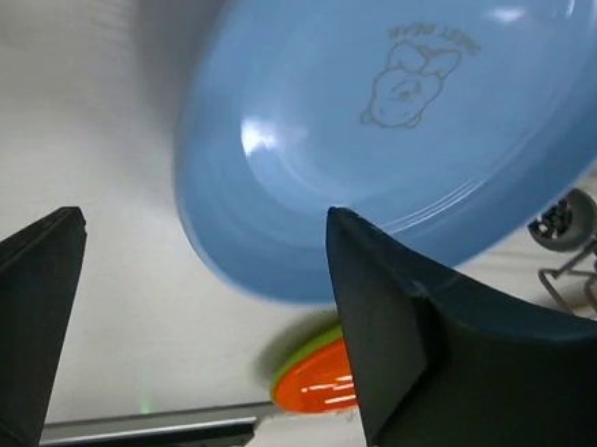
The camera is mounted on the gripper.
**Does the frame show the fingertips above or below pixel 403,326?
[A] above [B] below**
A

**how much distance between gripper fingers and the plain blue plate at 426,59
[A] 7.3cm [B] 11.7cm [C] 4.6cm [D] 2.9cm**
B

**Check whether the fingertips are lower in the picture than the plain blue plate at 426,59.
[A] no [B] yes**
B

